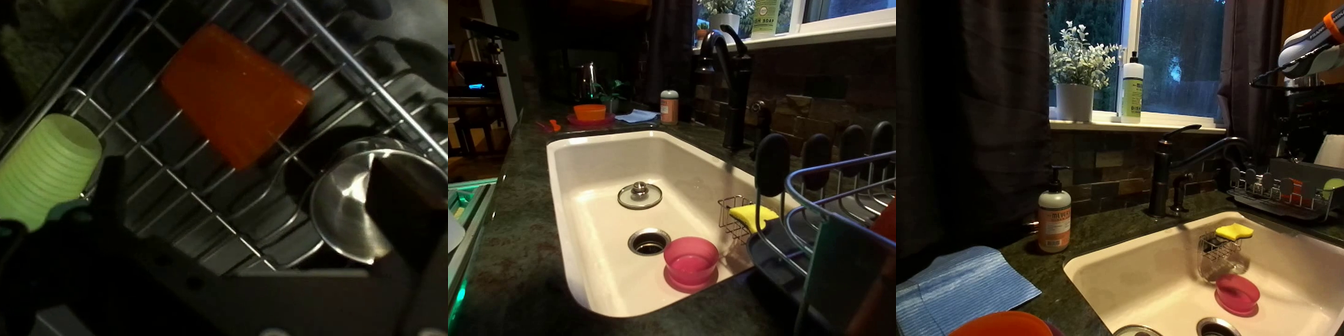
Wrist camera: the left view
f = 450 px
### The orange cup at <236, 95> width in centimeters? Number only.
8.9

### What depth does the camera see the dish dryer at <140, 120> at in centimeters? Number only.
39.9

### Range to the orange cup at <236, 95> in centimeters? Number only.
29.3

